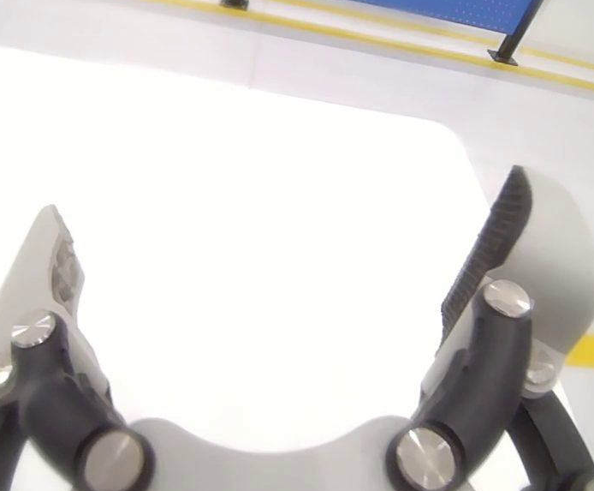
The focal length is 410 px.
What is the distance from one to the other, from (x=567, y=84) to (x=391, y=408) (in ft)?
8.003

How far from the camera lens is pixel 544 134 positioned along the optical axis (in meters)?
1.726

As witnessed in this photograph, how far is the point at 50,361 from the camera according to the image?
7.8 centimetres

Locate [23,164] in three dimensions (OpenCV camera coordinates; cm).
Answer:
(-20.3, -5.8, 29.0)

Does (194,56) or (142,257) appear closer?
(142,257)

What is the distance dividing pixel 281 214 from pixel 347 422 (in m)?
0.143

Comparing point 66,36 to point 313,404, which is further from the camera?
point 66,36

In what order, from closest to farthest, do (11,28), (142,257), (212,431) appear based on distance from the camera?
(212,431), (142,257), (11,28)

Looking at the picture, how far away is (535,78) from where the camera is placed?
2014mm

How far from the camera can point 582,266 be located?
8.6cm

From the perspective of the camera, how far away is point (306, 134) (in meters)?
0.373

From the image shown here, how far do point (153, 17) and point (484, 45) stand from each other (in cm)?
169.0

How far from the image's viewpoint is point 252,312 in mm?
255

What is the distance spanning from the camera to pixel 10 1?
156.8 centimetres

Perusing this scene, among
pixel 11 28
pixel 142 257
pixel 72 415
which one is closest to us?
pixel 72 415

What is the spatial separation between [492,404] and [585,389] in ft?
4.204

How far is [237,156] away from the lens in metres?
0.336

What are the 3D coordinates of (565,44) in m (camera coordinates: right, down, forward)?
(1.419, -1.042, 2.039)

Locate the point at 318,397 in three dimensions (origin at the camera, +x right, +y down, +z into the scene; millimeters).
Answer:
(11, 80, 232)

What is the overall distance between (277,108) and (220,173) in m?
0.111

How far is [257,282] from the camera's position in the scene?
26.8 centimetres

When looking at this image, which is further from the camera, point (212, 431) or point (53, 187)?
point (53, 187)

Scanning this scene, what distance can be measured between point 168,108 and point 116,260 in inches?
6.63
